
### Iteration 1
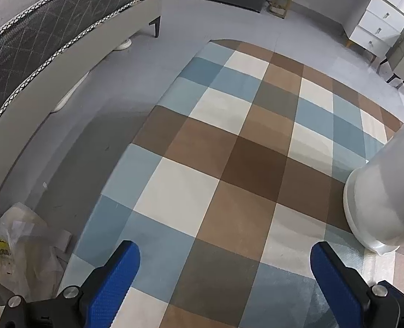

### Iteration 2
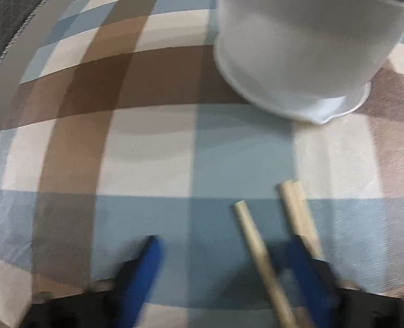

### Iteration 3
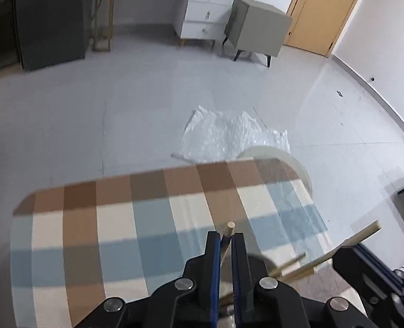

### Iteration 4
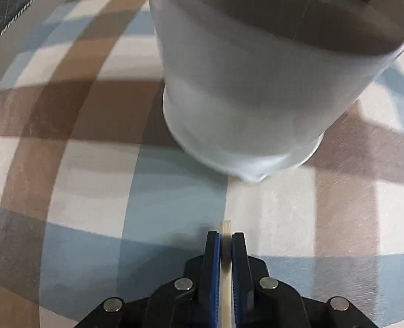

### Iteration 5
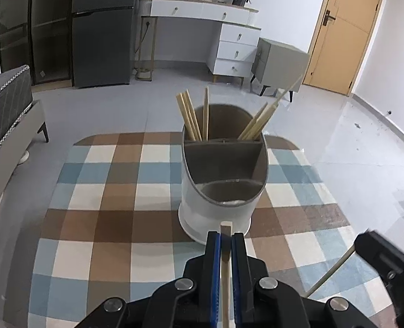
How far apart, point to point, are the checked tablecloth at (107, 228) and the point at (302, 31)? ~105.4 inches
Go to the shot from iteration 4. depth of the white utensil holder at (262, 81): ~2.6 inches
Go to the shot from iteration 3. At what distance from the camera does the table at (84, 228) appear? ~12.6 inches
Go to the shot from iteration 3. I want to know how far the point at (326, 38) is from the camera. ~90.0 inches
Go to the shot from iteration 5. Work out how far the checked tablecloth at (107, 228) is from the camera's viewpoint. ~13.2 inches
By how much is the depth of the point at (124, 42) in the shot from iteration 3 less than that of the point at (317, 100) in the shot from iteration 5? 22.7 inches
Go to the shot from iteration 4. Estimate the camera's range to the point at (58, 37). ~8.6 inches
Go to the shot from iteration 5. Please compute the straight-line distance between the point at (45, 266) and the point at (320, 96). ~109.1 inches
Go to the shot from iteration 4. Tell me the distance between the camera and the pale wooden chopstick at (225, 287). ~4.5 inches
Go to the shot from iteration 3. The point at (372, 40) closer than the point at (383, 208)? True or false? false
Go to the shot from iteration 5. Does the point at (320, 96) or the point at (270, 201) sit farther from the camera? the point at (320, 96)
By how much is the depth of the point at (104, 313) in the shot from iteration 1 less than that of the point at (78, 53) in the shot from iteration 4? 5.2 inches
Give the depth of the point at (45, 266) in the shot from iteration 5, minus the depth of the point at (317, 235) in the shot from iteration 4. 5.0 inches
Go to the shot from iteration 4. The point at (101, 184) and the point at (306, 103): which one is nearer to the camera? the point at (306, 103)
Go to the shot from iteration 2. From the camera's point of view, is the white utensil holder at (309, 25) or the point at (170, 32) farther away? the point at (170, 32)
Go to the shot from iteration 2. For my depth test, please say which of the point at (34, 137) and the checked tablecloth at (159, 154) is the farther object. the point at (34, 137)
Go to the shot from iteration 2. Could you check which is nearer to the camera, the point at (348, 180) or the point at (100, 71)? the point at (348, 180)
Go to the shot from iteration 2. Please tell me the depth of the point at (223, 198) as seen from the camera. ~5.1 inches
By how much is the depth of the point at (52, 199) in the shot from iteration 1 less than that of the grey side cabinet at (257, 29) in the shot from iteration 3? 33.7 inches
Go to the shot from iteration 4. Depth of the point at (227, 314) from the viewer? ~4.3 inches
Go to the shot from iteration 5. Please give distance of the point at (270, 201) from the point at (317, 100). ~85.3 inches
